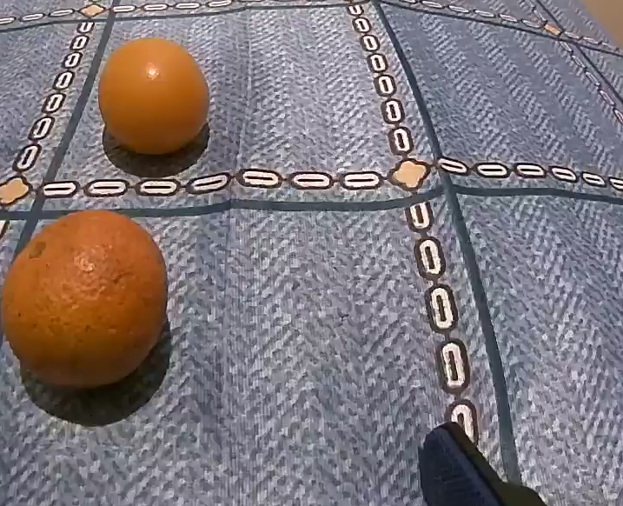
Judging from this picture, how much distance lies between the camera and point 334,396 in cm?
12.1

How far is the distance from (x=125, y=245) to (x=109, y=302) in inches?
0.52

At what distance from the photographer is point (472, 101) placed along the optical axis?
203 millimetres

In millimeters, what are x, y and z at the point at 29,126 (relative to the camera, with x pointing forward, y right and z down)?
(171, -100, -48)

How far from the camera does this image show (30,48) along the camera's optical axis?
0.677 ft

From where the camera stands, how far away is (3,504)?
0.302 ft

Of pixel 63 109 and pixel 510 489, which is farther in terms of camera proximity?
pixel 63 109

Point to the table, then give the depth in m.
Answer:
(295,491), 0.106 m

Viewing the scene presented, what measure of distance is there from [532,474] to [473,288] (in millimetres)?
53

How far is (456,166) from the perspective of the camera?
175 millimetres

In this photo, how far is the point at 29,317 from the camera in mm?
94

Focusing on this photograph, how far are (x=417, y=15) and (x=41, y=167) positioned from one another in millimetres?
191

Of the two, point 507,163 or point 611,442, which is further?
point 507,163

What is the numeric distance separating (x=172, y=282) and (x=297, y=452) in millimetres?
56

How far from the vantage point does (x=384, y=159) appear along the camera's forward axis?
175 millimetres

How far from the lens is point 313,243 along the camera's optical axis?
0.150m

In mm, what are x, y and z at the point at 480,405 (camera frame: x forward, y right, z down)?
(122, 42, 36)

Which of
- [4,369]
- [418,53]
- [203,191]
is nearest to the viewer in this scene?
[4,369]
